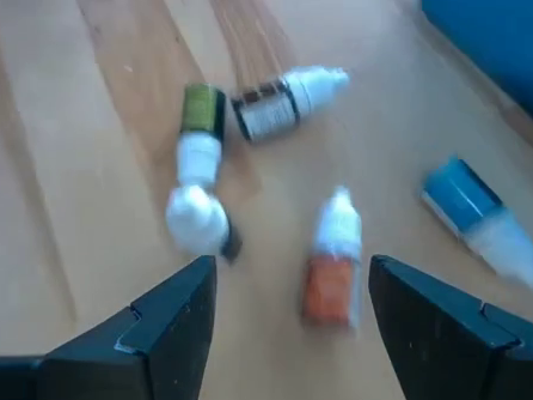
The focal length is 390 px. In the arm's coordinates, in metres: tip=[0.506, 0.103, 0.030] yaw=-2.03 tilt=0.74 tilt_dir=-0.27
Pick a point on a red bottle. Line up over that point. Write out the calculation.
Red bottle: at (330, 271)
Spot straight below the gripper: (308, 291)
Gap right in the image ~ 0.008 m
Gap up in the image ~ 0.006 m
Image right, in the arm's axes = (cos(yaw), sin(yaw)) = (cos(-2.03), sin(-2.03)) = (-0.443, -0.896)
Image up, in the arm's axes = (-sin(yaw), cos(yaw)) = (0.896, -0.443)
Move = gap right * image right + gap up * image up = 0.008 * (-0.443, -0.896) + 0.006 * (0.896, -0.443) = (0.002, -0.010) m
Target = tip + move = (0.506, 0.103) + (0.002, -0.010) = (0.508, 0.093) m
Length of the move = sqrt(0.002**2 + (-0.010)**2) = 0.010 m
Lined up before the move (within 0.02 m)? 0.010 < 0.02, so yes
